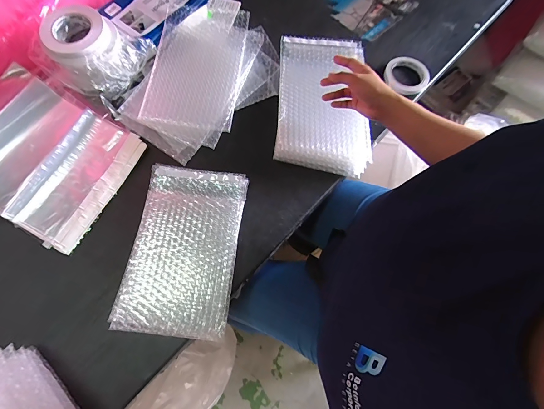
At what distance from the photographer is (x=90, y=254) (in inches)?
20.07

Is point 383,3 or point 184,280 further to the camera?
point 383,3

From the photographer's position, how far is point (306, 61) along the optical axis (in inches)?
26.71

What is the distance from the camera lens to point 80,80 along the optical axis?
60.4 cm

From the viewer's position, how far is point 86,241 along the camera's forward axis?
0.522 metres

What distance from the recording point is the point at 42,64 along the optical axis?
573mm

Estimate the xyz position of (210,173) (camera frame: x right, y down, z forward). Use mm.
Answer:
(-122, -60, 564)

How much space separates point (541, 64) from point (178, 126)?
1667 mm

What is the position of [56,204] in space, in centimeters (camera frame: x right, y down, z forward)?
(-42.7, 0.0, 54.9)

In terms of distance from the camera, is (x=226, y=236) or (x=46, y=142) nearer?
(x=226, y=236)

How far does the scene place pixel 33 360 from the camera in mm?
436

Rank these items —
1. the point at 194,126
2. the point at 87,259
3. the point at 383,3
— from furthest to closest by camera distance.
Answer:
the point at 383,3
the point at 194,126
the point at 87,259

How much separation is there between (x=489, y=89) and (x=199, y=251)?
1570mm

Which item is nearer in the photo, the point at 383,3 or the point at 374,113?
the point at 374,113

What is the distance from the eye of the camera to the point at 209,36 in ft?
2.143

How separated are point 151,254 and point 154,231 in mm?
43

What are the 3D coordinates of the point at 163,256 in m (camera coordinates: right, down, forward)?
(-0.199, 0.095, 0.508)

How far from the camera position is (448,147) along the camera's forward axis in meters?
0.454

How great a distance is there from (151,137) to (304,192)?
1.128 ft

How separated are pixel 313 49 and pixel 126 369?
2.493 ft

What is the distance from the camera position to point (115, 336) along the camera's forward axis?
47.0 centimetres

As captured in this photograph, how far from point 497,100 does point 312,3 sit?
1.118 meters

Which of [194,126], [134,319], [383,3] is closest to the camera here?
[134,319]
